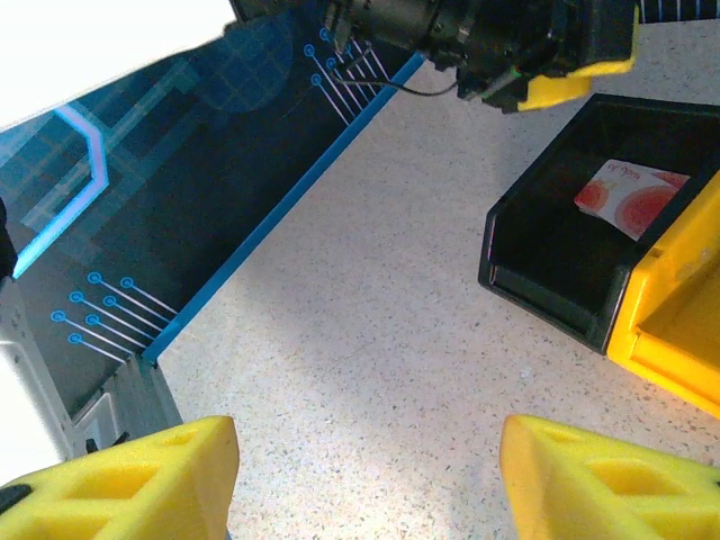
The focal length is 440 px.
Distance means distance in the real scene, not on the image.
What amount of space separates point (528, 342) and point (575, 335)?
0.178ft

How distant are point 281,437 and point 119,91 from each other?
47.2cm

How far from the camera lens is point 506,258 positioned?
1.208 ft

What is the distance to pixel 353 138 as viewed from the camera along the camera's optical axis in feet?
2.380

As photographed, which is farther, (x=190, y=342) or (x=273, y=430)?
(x=190, y=342)

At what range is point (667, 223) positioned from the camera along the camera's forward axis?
0.271 m

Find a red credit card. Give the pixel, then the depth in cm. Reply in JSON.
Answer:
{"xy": [630, 201], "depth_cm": 36.4}

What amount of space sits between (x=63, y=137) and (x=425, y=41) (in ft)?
1.633

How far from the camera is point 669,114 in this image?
0.315 metres

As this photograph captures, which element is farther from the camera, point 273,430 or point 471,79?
point 273,430

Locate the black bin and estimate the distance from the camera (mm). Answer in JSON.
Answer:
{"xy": [551, 253], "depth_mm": 391}

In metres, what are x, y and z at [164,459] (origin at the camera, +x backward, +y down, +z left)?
(-0.071, 0.030, 0.032)

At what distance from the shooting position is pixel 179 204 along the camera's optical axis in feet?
2.135

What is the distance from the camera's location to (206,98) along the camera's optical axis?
0.616 metres

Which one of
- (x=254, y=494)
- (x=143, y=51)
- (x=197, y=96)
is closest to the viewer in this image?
(x=143, y=51)

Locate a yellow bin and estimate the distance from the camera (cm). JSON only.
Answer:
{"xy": [675, 326], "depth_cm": 30.1}

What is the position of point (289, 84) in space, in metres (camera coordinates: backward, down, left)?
(-0.674, -0.291, 0.111)

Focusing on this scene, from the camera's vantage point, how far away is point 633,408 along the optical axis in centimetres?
29.5

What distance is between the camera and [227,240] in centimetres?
71.6

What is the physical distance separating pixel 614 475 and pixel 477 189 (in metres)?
0.451
